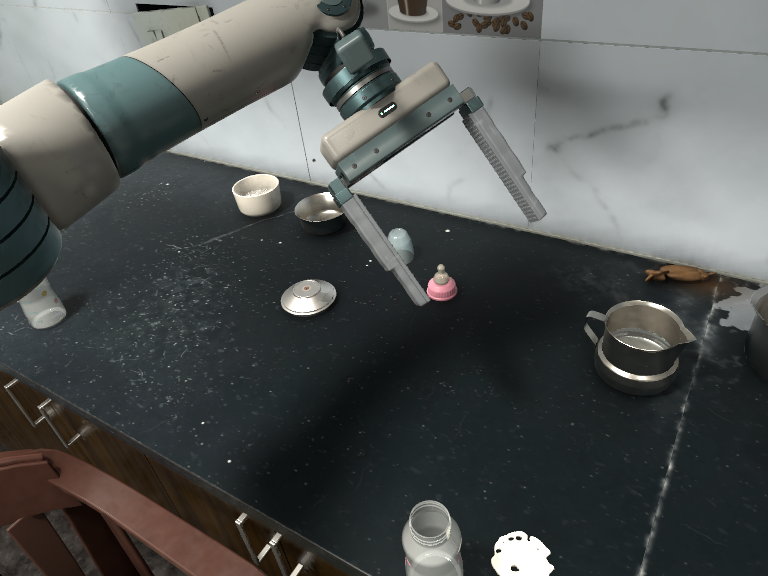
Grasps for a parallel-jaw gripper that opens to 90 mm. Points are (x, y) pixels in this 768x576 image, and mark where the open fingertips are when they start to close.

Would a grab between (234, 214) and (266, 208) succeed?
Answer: No

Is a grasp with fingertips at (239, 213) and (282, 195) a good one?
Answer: Yes

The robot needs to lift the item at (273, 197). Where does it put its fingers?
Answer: [[236, 212], [285, 201]]

